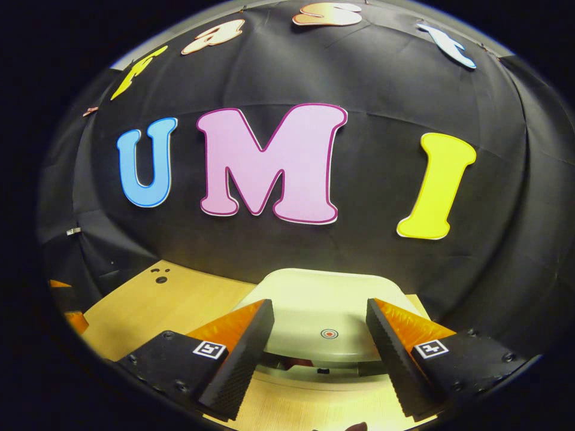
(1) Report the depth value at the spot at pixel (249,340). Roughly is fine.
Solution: ~8 centimeters
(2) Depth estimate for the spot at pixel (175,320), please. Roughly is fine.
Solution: ~42 centimeters
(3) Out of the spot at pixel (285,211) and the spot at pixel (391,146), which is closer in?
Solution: The spot at pixel (391,146)
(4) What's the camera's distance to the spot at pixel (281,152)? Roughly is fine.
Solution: ~38 centimeters
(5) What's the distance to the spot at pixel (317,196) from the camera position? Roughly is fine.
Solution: ~40 centimeters
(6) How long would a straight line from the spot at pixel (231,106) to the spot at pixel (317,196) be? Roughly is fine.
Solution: ~32 centimeters
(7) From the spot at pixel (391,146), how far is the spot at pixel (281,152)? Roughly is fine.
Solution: ~23 centimeters
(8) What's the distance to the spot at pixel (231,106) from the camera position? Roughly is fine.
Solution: ~36 centimeters
